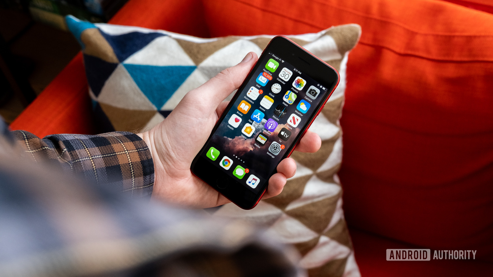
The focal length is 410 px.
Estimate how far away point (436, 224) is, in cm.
39.3
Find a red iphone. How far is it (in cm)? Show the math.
Position in the image: (264, 122)
Opposite edges: (219, 191), (309, 52)
Apparent span = √((309 - 219)² + (191 - 52)²) = 166 px
Physical span ≈ 13.5 cm
Distance from the camera = focal length × physical span / apparent span = 410 × 13.5 / 166 = 33.3 cm
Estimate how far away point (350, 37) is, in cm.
33.7
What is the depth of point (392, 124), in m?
0.361
